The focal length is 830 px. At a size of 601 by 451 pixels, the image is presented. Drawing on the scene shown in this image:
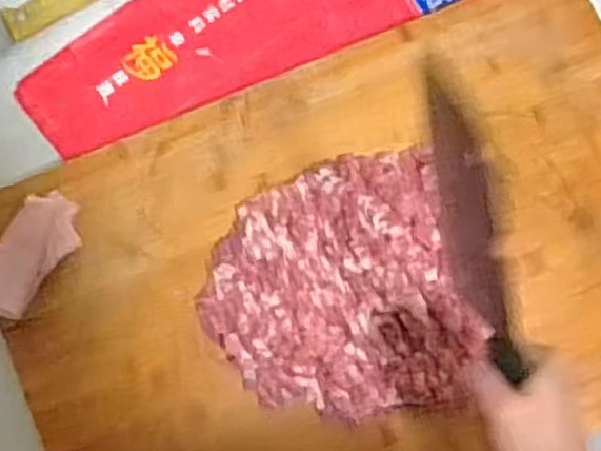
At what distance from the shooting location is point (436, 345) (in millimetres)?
645

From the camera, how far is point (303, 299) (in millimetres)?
651

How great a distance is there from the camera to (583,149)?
2.326 ft

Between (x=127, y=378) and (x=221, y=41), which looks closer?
(x=127, y=378)

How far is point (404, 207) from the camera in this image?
66.3cm

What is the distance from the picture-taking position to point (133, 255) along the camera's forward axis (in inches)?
26.44

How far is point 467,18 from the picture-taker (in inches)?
28.94

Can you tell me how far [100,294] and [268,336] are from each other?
141 millimetres

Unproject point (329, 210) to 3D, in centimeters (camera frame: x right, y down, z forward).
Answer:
(2.3, -1.2, 66.7)

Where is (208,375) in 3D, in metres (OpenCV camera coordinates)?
(-0.074, 0.120, 0.658)

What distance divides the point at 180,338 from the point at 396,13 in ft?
1.142

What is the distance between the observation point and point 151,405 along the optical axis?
0.648 metres

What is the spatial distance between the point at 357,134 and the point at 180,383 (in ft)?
0.832

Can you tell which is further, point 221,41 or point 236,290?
point 221,41

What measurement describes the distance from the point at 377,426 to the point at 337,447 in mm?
36

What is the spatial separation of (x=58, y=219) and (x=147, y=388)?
0.502 feet

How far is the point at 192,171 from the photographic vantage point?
2.265 ft

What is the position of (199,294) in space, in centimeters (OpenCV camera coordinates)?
(-8.2, 5.6, 66.6)

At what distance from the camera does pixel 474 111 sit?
708mm

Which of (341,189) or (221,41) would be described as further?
(221,41)

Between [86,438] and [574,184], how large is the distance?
446 mm
